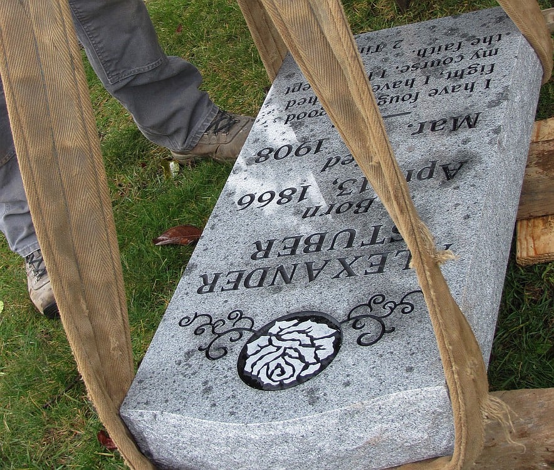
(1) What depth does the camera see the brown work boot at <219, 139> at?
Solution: The brown work boot at <219, 139> is at a depth of 9.3ft.
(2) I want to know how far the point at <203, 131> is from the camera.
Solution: From the look of it, the point at <203, 131> is 9.3ft from the camera.
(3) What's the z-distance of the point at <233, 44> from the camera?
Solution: The distance between the lens and the point at <233, 44> is 11.3ft.
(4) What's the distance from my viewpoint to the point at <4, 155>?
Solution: The range from the camera to the point at <4, 155> is 8.2ft.
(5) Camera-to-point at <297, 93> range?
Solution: Relative to the camera, the point at <297, 93> sits at a depth of 8.1ft.
